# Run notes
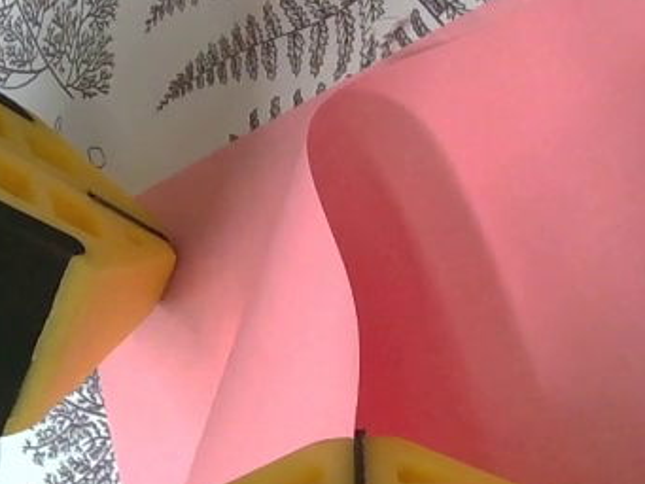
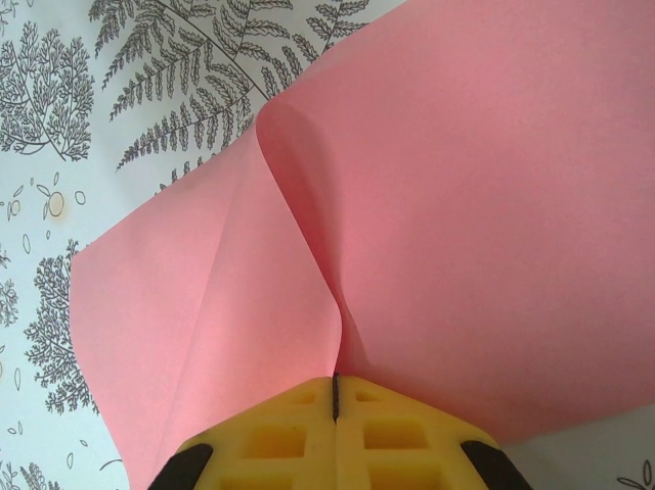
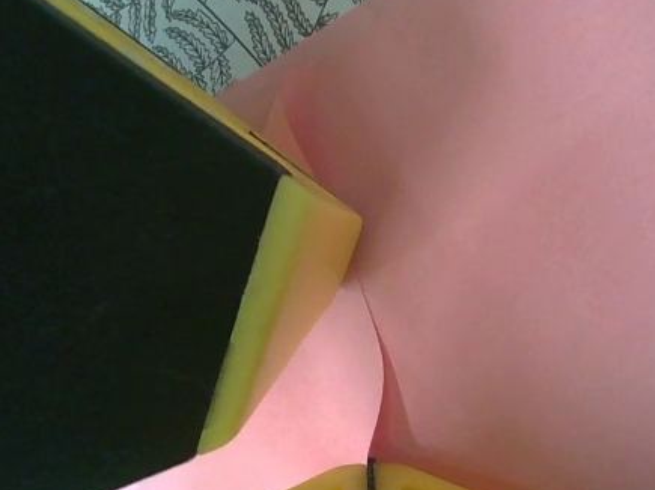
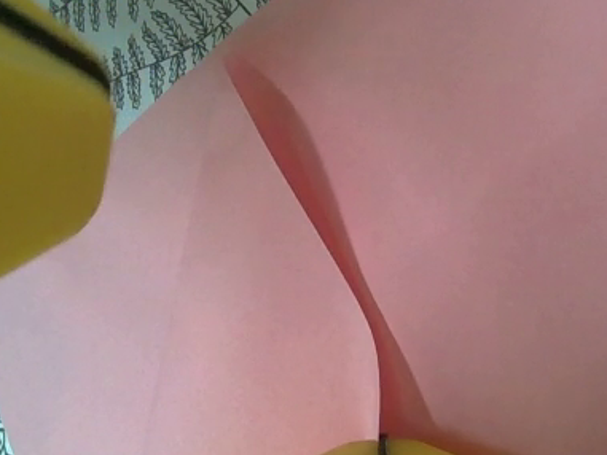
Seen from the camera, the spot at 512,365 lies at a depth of 9 cm.
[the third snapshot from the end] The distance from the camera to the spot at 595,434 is 7 cm.
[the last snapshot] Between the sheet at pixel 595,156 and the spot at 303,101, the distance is 5 cm.
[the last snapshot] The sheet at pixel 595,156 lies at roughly 8 cm from the camera.
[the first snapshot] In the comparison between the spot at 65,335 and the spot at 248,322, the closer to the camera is the spot at 65,335.
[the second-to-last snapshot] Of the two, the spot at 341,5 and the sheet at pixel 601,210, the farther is the spot at 341,5.
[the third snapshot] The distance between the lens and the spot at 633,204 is 8 cm.
